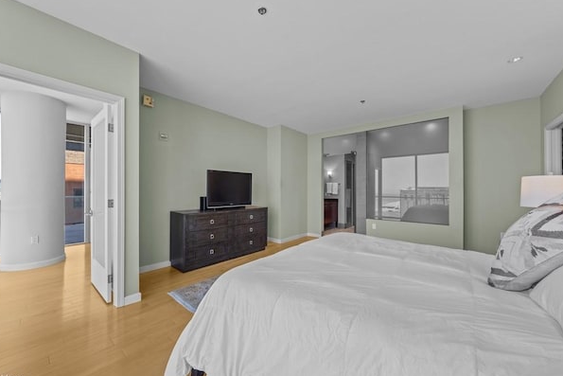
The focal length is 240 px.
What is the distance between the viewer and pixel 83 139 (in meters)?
4.93

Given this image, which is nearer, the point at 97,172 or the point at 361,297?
the point at 361,297

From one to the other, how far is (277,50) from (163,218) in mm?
2798

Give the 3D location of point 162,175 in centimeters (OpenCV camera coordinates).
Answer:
(-181, -18, 361)

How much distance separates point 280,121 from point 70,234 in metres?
5.16

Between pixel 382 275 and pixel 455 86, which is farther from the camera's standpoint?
pixel 455 86

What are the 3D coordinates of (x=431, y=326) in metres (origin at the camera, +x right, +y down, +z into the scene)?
(0.58, 0.53, 0.96)

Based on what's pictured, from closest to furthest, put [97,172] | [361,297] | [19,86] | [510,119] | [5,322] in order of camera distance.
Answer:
[361,297] → [5,322] → [97,172] → [19,86] → [510,119]

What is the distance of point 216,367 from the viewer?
129 cm

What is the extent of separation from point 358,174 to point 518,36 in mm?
3229

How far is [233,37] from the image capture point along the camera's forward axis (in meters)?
2.25

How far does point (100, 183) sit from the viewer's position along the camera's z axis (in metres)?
2.60

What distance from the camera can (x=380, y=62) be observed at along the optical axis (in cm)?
271

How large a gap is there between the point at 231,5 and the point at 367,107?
9.64 feet

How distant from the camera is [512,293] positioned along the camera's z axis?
122 centimetres

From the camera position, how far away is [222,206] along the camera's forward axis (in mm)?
4145

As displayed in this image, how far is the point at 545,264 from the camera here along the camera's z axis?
1.13m

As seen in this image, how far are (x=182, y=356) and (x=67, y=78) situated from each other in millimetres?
2399

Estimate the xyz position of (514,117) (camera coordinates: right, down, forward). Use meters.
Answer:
(3.67, -1.11, 3.98)

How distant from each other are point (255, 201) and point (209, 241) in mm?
1692

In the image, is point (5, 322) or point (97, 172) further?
point (97, 172)

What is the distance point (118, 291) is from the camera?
7.67ft

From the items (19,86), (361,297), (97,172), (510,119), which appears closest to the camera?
(361,297)
